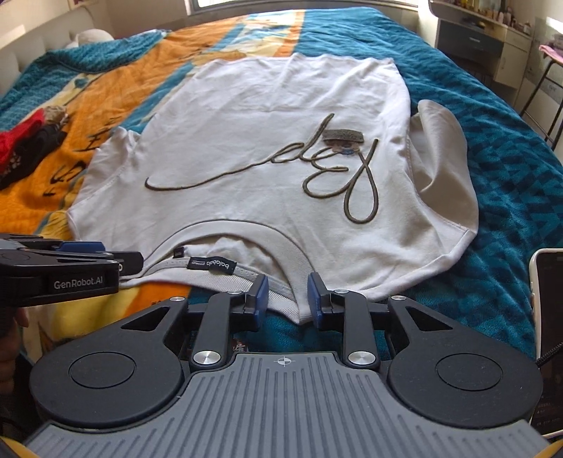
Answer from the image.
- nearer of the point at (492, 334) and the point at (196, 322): the point at (196, 322)
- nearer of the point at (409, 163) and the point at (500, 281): the point at (500, 281)
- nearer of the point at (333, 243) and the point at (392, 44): the point at (333, 243)
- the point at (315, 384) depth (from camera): 49 millimeters
